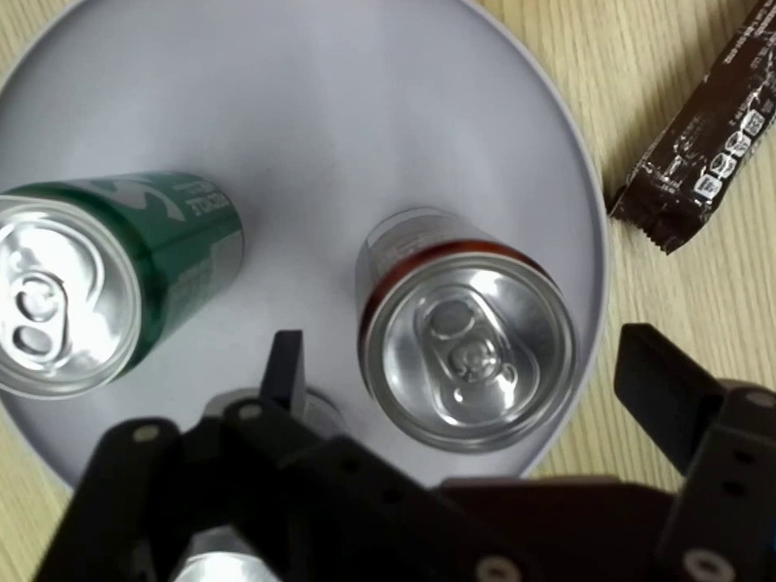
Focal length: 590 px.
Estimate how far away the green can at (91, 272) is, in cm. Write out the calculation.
Physical size ≈ 5.3 cm
Opposite edges: (82, 180), (102, 384)
Apparent size = √((102 − 82)² + (384 − 180)²) = 205 px
Depth = focal length × physical size / apparent size = 590 × 5.3 / 205 = 15.3 cm
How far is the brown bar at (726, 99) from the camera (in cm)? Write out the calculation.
Physical size ≈ 2.9 cm
Opposite edges: (701, 82), (767, 129)
Apparent size = √((767 − 701)² + (129 − 82)²) = 81 px
Depth = focal length × physical size / apparent size = 590 × 2.9 / 81 = 21.1 cm
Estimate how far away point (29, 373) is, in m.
0.15
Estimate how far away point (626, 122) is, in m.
0.24
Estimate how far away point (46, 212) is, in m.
0.14
